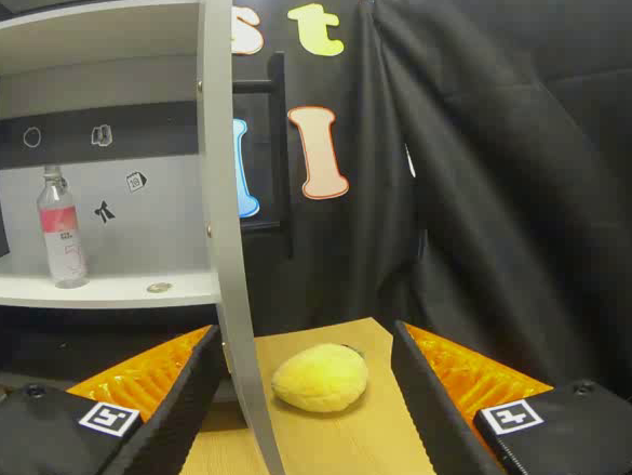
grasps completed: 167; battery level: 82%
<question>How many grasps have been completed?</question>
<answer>167 grasps have been completed.</answer>
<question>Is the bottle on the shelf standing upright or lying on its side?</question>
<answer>The bottle is standing upright.</answer>
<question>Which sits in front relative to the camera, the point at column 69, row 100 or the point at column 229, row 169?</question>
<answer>Closer: the point at column 229, row 169</answer>
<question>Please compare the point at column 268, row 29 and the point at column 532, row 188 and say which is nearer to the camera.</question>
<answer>The point at column 532, row 188 is the nearer one.</answer>
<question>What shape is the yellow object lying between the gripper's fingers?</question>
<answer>It is a rounded oval, a bit like an egg or a lemon.</answer>
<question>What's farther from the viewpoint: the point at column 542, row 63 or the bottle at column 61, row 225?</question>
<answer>The point at column 542, row 63 is more distant.</answer>
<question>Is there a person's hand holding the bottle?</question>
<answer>No, nobody's hand is holding the bottle.</answer>
